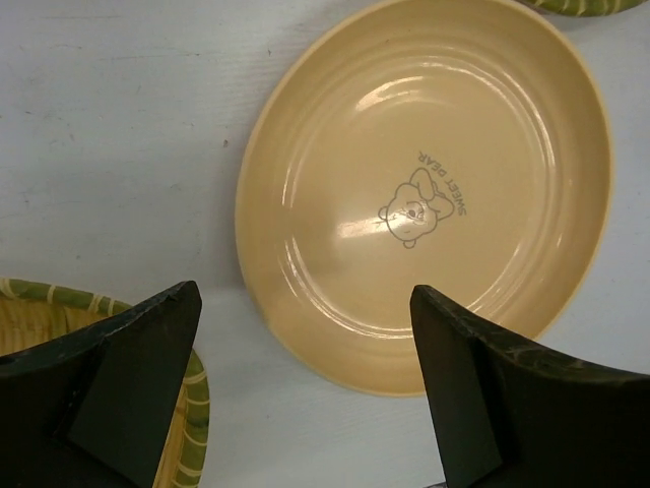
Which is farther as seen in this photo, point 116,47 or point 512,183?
point 512,183

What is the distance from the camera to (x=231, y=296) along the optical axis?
20.9cm

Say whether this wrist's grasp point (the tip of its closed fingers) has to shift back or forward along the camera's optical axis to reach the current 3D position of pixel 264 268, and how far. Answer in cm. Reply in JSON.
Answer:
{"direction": "forward", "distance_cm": 4.1}

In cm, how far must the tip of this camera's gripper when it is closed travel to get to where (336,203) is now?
7.2

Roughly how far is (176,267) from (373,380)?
0.12 m

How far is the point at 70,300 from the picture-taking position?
15.8 centimetres

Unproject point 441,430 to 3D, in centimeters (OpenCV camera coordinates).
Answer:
(3.6, 5.2, 11.4)

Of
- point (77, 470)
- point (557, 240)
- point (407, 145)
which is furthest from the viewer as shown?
point (557, 240)

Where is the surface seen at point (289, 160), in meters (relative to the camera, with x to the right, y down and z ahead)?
(-0.013, -0.043, 0.194)

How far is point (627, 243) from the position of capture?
10.21 inches

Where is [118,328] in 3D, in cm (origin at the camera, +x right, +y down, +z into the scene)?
(-4.9, 2.0, 9.8)

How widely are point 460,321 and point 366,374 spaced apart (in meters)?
0.12

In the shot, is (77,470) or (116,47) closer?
(77,470)

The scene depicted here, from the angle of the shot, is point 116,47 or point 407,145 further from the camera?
point 407,145

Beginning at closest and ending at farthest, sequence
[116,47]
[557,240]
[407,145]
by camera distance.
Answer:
[116,47], [407,145], [557,240]

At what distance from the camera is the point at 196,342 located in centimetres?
21.1

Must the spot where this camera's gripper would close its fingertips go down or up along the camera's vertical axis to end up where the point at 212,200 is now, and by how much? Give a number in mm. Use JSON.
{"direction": "up", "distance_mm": 40}

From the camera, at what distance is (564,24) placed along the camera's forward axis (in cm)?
20.9

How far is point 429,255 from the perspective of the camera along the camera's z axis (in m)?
0.23

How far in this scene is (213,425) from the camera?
0.746 feet

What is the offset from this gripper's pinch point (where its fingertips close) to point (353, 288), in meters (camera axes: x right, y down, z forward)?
(0.026, 0.006, 0.073)

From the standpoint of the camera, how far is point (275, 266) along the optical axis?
0.20 m

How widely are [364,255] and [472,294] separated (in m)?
0.08

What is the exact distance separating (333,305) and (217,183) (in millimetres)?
89

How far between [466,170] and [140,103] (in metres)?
0.17

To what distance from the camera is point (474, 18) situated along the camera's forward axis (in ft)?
0.58

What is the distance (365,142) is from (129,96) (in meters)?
0.11
